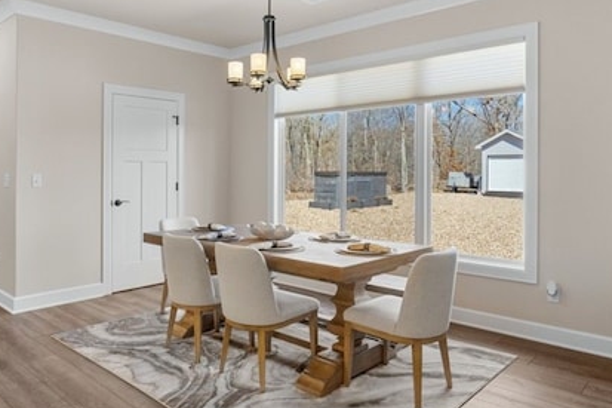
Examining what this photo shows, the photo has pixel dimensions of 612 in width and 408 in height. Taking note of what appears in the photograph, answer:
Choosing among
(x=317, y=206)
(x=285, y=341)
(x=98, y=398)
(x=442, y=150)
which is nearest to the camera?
(x=98, y=398)

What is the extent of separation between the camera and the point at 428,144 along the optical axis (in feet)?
14.0

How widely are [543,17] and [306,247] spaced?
7.75ft

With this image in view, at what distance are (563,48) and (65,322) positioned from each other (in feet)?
14.0

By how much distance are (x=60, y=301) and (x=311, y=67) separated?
327cm

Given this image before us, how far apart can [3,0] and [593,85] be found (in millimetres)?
4657

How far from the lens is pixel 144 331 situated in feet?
12.3

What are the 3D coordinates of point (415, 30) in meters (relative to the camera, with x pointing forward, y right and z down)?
(4.16, 0.93, -1.49)

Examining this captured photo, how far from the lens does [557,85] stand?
11.4 feet

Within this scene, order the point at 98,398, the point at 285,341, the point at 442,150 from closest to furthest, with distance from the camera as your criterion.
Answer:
the point at 98,398
the point at 285,341
the point at 442,150

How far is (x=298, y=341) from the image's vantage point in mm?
3110

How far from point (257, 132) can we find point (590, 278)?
138 inches

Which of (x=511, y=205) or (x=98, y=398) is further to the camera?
(x=511, y=205)

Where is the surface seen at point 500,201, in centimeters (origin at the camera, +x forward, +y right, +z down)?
(394, 152, -3)

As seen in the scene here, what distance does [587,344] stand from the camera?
346 cm

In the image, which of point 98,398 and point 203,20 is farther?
point 203,20

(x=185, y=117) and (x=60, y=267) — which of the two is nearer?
(x=60, y=267)

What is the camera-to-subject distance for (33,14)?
410 cm

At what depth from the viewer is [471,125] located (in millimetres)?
4034

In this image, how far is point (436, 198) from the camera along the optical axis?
426 cm

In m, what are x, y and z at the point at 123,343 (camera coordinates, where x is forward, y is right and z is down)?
(3.49, -1.29, 0.97)

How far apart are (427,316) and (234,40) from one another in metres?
3.94

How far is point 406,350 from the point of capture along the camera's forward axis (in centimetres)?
344
